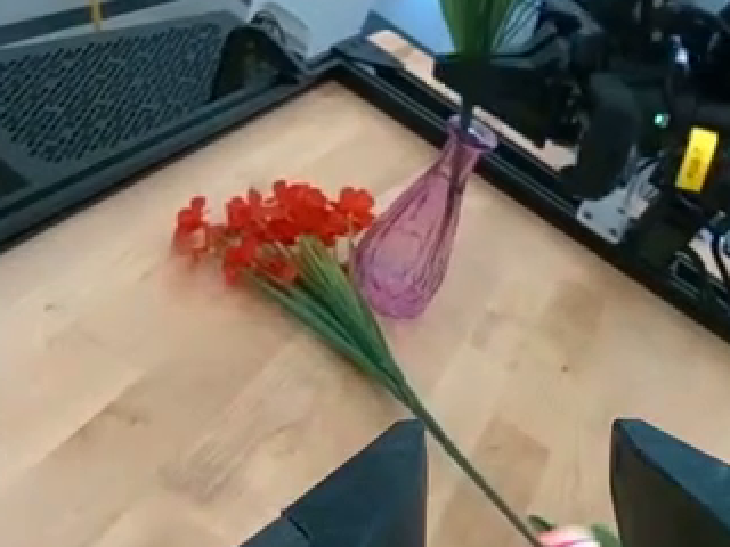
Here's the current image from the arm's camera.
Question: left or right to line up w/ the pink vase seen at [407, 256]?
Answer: Left

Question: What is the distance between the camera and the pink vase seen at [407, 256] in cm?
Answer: 53.8 cm

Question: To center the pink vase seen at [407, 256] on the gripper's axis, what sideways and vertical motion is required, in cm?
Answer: Left: 4.3 cm / down: 7.2 cm

